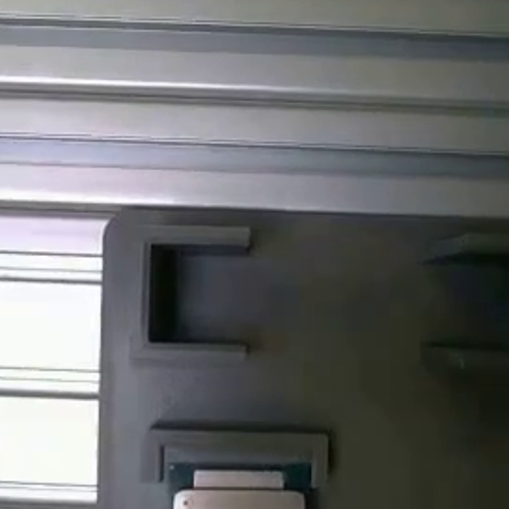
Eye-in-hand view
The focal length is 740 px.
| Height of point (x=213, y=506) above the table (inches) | 0.7 |
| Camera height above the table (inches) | 9.8 |
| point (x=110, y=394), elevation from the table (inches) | 0.0 |
